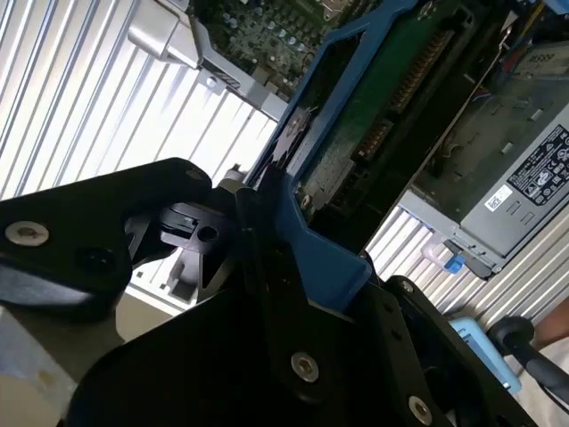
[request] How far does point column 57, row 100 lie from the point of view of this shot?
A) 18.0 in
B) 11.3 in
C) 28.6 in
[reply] A)
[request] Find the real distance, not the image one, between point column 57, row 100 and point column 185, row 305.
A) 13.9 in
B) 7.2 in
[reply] A)
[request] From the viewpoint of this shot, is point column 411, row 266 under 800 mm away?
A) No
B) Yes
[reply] B)
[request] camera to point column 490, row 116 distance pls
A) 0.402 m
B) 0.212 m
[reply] A)
